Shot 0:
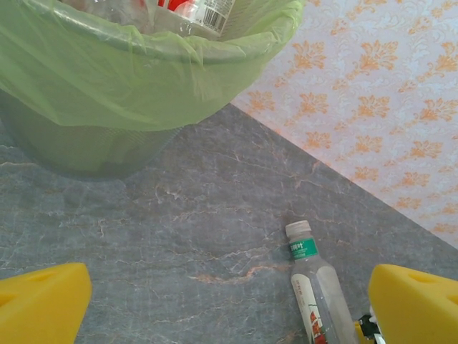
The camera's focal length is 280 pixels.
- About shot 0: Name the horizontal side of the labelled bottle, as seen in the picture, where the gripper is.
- left
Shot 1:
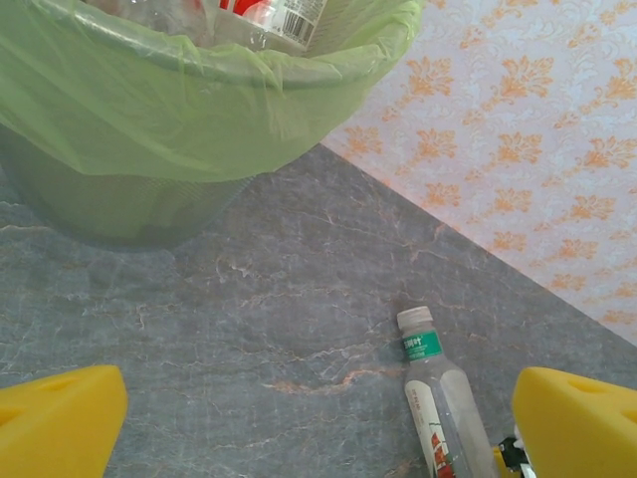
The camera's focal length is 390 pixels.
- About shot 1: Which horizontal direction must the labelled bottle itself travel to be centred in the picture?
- left
